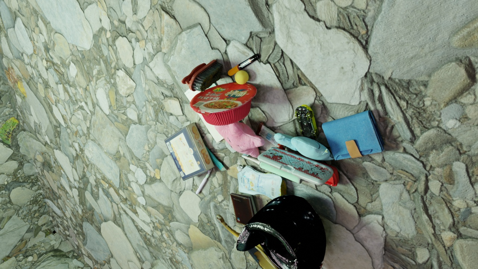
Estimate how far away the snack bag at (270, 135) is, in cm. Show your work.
Opposite edges: (258, 126), (284, 148)
Physical span parallel to the image plane ≈ 10.4 cm
Apparent span = √((284 − 258)² + (148 − 126)²) = 34 px
Focal length ≈ 340 px
Distance = focal length × physical span ÷ apparent span = 340 × 10.4 ÷ 34 = 104.0 cm
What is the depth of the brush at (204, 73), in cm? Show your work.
Opposite edges: (190, 89), (219, 62)
Physical span parallel to the image plane ≈ 11.7 cm
Apparent span = √((219 − 190)² + (89 − 62)²) = 40 px
Distance = focal length × physical span ÷ apparent span = 340 × 11.7 ÷ 40 = 99.4 cm
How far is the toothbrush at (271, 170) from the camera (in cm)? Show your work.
Opposite edges: (241, 155), (300, 181)
Physical span parallel to the image plane ≈ 20.2 cm
Apparent span = √((300 − 241)² + (181 − 155)²) = 64 px
Distance = focal length × physical span ÷ apparent span = 340 × 20.2 ÷ 64 = 107.3 cm
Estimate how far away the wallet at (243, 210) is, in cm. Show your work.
Opposite edges: (238, 194), (245, 224)
Physical span parallel to the image plane ≈ 11.1 cm
Apparent span = √((245 − 238)² + (224 − 194)²) = 31 px
Distance = focal length × physical span ÷ apparent span = 340 × 11.1 ÷ 31 = 121.7 cm
